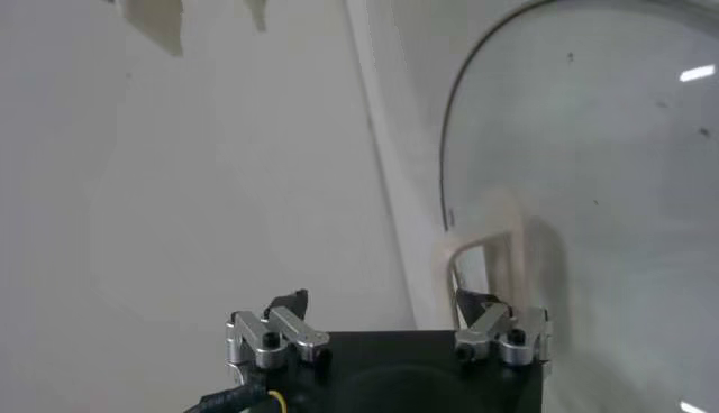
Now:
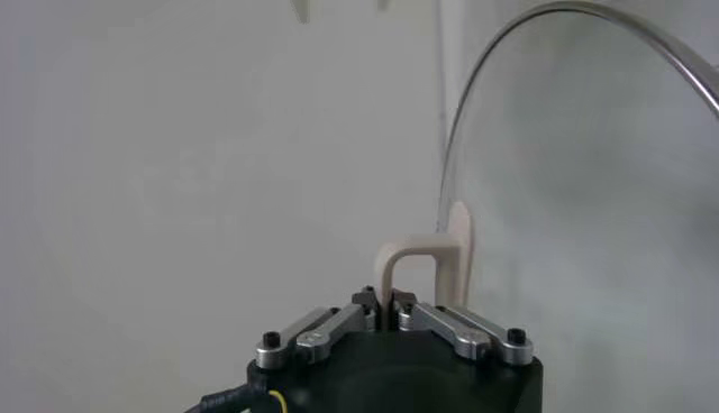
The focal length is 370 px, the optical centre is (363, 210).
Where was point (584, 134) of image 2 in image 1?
[482, 131]
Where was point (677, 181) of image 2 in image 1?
[563, 172]
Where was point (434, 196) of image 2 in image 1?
[375, 204]
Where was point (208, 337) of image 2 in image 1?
[162, 390]
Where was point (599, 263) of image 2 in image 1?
[517, 258]
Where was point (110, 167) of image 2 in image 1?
[19, 229]
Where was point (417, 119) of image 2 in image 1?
[344, 129]
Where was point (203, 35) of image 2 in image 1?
[103, 73]
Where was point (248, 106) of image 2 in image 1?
[165, 141]
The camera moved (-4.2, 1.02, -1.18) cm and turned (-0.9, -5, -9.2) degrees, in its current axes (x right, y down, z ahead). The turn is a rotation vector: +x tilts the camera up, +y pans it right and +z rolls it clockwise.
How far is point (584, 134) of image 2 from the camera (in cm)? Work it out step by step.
Same point in image 1: (482, 131)
Lens distortion: small
With the camera's turn undone = (482, 131) rotated by (0.9, 5, 9.2) degrees = (531, 146)
Shift in x = 531 - 584 = -53 px
Pixels from centre = 531 - 363 = 168 px
Depth = (focal length × move right - pixels from centre × move ahead) / shift = (370 × (-4.2) - 168 × (-1.18)) / (-53) = (-1554 - (-198.24)) / (-53) = -1355.76 / (-53) = 25.6 cm
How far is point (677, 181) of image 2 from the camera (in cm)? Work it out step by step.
Same point in image 1: (563, 172)
Lens distortion: small
With the camera's turn undone = (563, 172) rotated by (0.9, 5, 9.2) degrees = (611, 201)
Shift in x = 611 - 677 = -66 px
Pixels from centre = 611 - 363 = 248 px
Depth = (focal length × move right - pixels from centre × move ahead) / shift = (370 × (-4.2) - 248 × (-1.18)) / (-66) = (-1554 - (-292.64)) / (-66) = -1261.36 / (-66) = 19.1 cm
